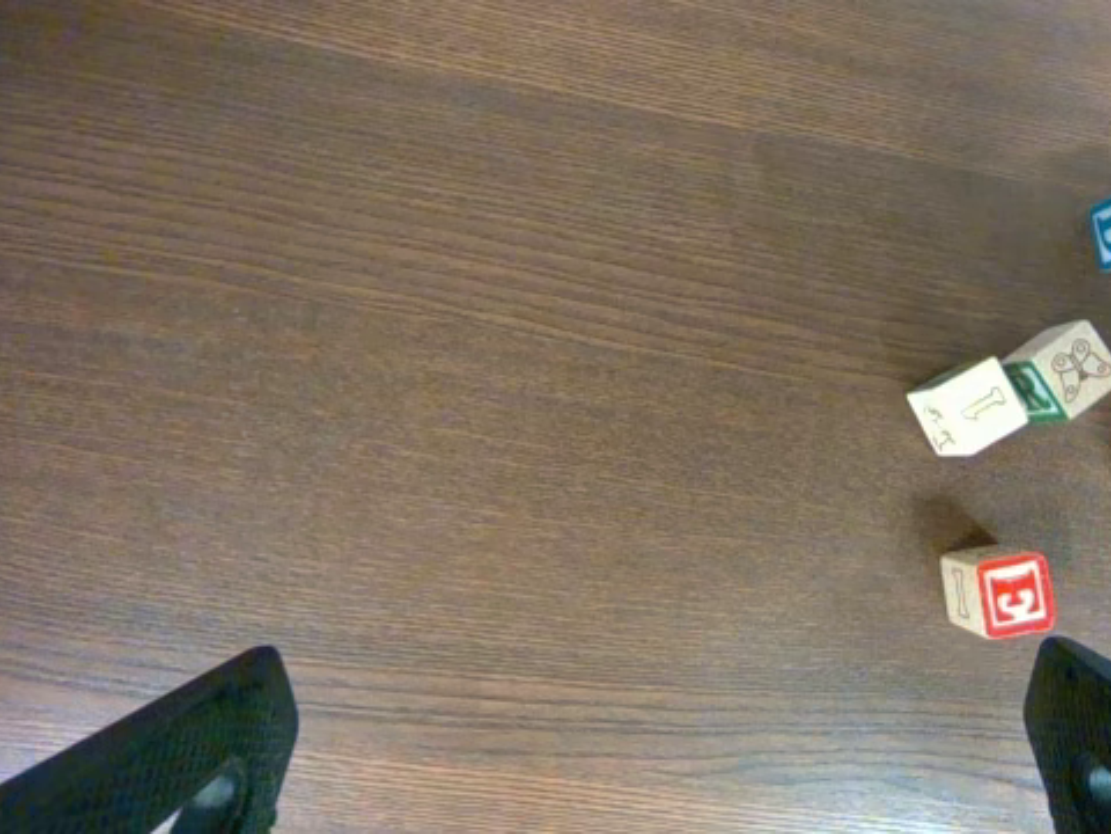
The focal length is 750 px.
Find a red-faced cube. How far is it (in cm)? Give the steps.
Pixel: (996, 578)
Endpoints: (948, 599), (1050, 583)
Size in pixels = √((1050 − 948)² + (599 − 583)²) = 103 px
True size ≈ 4.0 cm
Depth = focal length × true size ÷ size in pixels = 750 × 4.0 ÷ 103 = 29.1 cm
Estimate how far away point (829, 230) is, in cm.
32.8
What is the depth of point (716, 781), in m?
0.31
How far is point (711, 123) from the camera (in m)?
0.33
